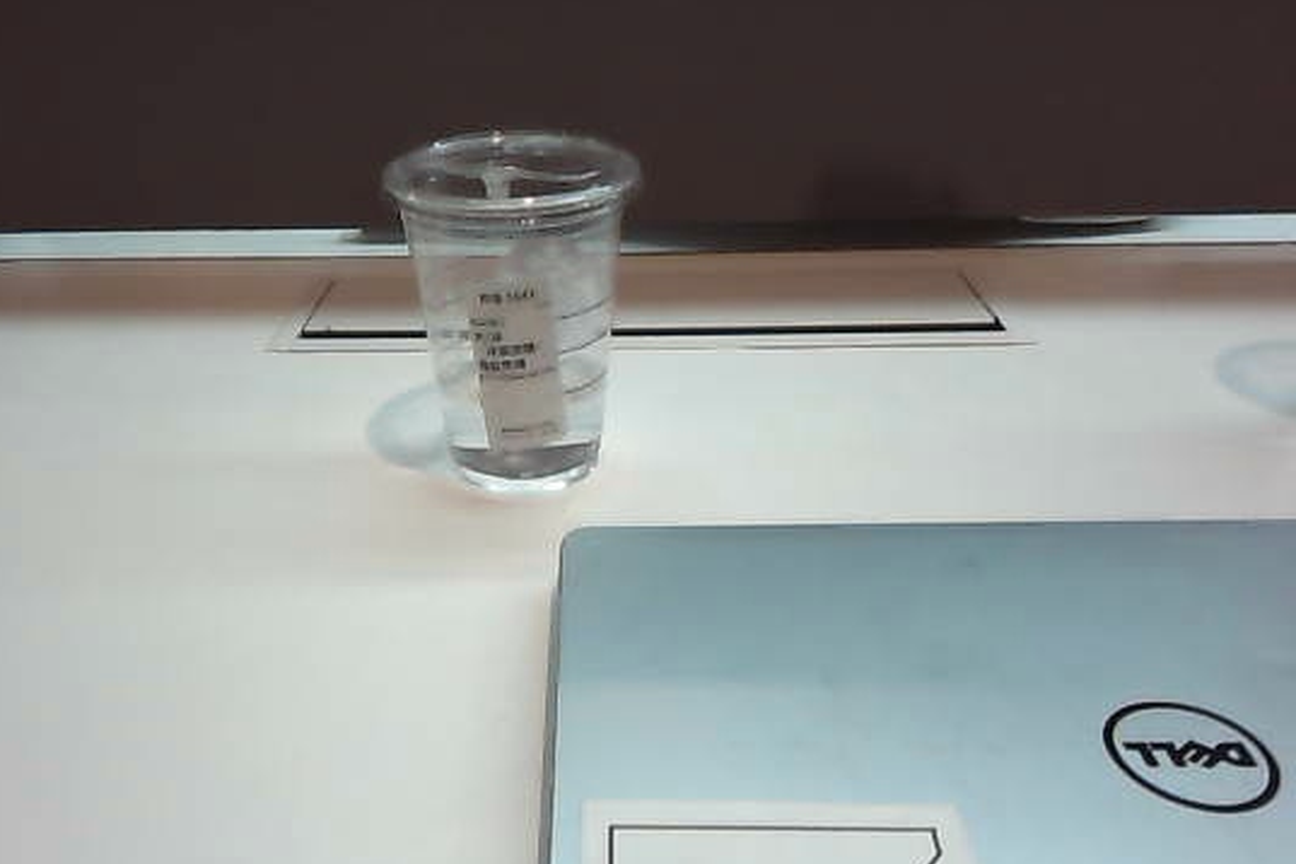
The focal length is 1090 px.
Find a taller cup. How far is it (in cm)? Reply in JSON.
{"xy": [510, 211], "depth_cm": 37.6}
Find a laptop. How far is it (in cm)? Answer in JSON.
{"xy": [1080, 686], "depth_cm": 30.4}
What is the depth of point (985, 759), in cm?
28.2
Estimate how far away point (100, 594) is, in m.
0.395
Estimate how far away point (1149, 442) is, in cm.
46.4
